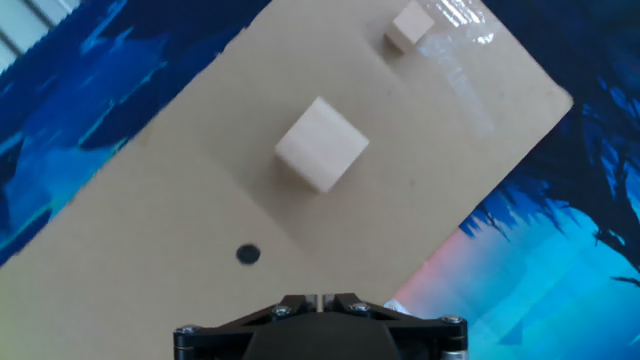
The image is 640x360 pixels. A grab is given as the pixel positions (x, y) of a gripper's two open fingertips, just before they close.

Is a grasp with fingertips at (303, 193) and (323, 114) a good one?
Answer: No

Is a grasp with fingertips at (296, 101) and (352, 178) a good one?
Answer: Yes

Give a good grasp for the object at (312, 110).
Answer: [[285, 118], [351, 176]]

